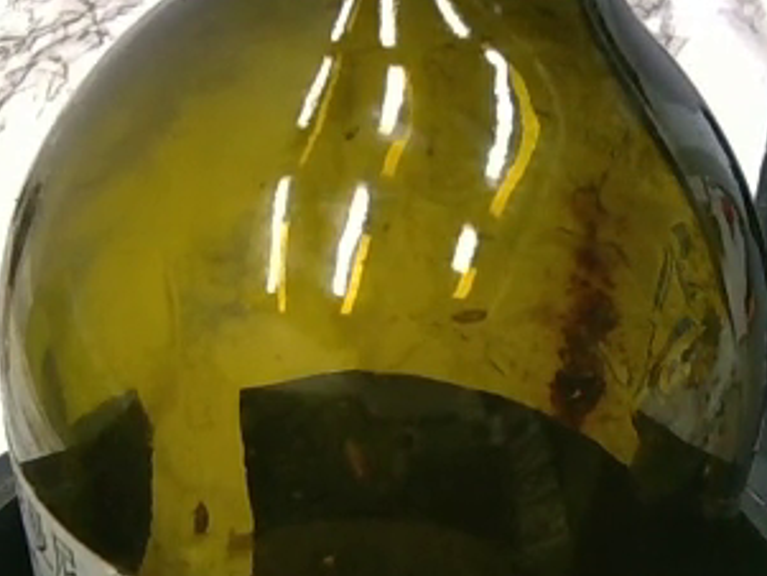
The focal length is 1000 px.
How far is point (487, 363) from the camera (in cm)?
7.0
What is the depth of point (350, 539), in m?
0.071
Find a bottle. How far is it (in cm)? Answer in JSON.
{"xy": [386, 307], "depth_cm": 6.9}
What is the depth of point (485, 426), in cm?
7.1
